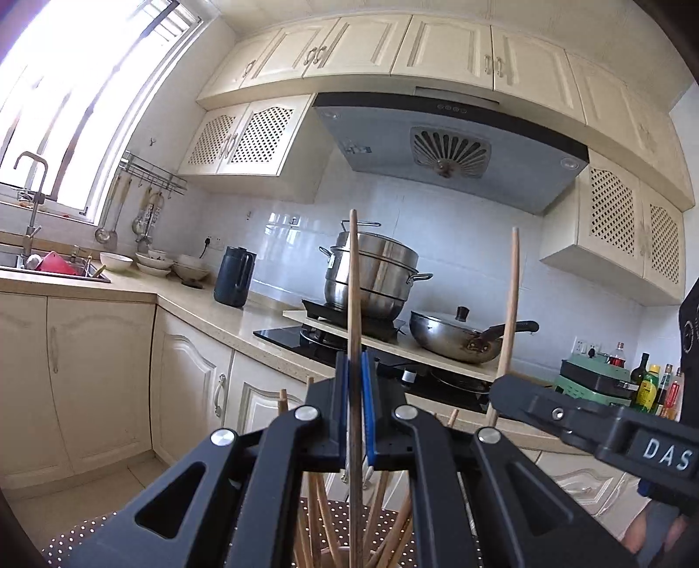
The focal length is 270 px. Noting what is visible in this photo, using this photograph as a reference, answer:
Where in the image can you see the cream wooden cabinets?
(441, 49)

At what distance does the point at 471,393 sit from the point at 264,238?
3.894 ft

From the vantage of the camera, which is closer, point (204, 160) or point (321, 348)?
point (321, 348)

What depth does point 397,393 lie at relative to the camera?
3.53 inches

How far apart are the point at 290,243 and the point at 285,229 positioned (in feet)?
0.269

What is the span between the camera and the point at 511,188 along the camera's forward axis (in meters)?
0.865

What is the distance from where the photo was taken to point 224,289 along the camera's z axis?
0.974 metres

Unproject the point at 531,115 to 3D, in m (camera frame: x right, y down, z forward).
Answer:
(0.640, -0.634, 0.642)

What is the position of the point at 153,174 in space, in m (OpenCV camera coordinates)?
(-1.033, -0.613, 1.020)

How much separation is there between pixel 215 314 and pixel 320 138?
35.55 inches

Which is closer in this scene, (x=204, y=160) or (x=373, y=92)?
(x=373, y=92)

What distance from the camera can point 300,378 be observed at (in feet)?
1.911

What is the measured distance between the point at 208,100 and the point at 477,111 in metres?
1.358

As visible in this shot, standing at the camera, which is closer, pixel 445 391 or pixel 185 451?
pixel 445 391

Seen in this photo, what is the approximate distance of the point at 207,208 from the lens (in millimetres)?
1454

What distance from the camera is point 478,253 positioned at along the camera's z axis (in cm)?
103.1

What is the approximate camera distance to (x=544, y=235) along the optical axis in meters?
0.913

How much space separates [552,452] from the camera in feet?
1.337
